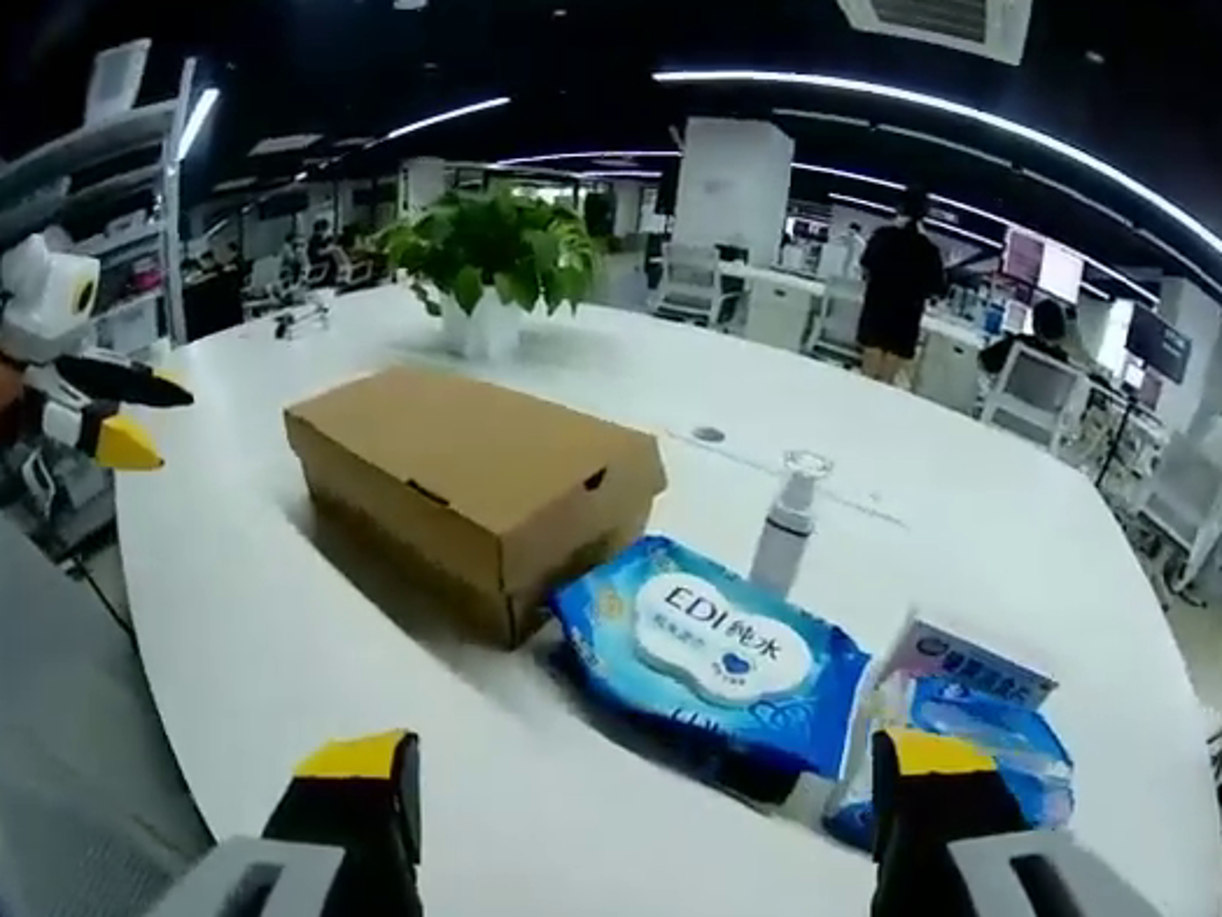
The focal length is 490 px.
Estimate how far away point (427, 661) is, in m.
0.272
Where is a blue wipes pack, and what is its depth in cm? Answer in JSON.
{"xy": [679, 642], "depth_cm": 26.3}
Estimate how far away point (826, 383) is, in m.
0.858
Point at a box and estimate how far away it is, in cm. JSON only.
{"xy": [493, 491], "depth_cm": 26.8}
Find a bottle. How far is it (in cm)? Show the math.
Pixel: (789, 521)
Endpoints: (768, 589), (812, 453)
Apparent size = √((812 − 768)² + (589 − 453)²) = 143 px
Actual size ≈ 9.0 cm
Distance = focal length × actual size ÷ apparent size = 490 × 9.0 ÷ 143 = 30.8 cm
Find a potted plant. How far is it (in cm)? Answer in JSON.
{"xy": [483, 257], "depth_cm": 64.2}
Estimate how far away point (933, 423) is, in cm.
77.4
